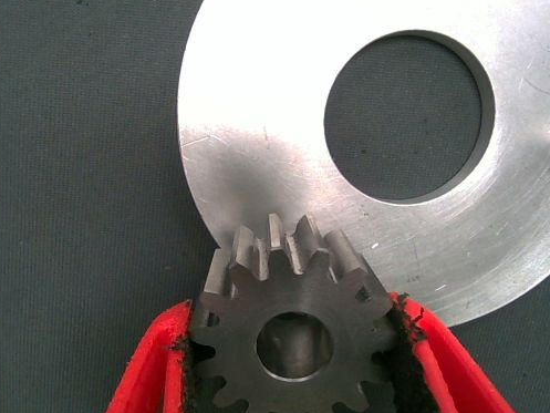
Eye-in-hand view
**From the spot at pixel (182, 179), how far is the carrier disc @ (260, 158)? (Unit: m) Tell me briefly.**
The distance separating the spot at pixel (182, 179) and the carrier disc @ (260, 158) is roughly 0.026m.

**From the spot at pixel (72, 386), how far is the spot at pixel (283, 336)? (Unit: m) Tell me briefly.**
The distance separating the spot at pixel (72, 386) and the spot at pixel (283, 336) is roughly 0.099m.

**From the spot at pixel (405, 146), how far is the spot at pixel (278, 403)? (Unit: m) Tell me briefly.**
The distance separating the spot at pixel (405, 146) and the spot at pixel (278, 403) is roughly 0.085m.

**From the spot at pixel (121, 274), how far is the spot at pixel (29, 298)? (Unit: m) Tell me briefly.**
The distance separating the spot at pixel (121, 274) and the spot at pixel (29, 298) is roughly 0.033m.

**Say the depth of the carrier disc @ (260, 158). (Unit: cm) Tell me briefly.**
The z-distance from the camera to the carrier disc @ (260, 158) is 12.6cm.

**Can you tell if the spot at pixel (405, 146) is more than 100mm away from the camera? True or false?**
True.

